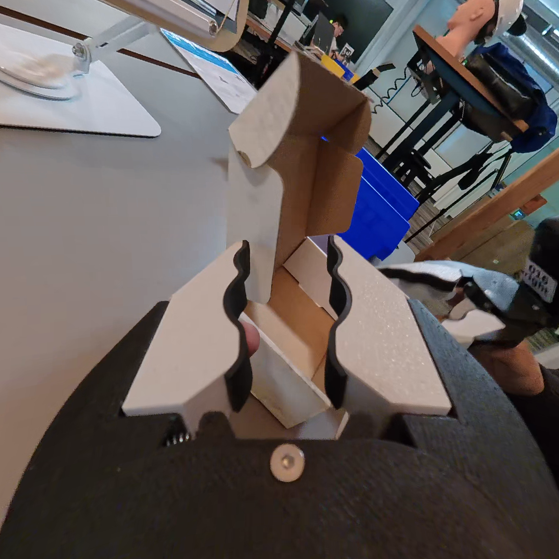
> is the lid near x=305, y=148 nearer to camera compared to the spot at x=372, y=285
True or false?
false
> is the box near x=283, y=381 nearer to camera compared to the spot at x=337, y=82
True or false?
false
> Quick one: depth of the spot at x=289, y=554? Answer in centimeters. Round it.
approx. 4 centimeters
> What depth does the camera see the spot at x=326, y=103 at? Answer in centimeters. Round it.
approx. 16 centimeters
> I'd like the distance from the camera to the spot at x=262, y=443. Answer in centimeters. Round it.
approx. 5 centimeters
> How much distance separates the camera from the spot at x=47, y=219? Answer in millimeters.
approx. 220 millimeters
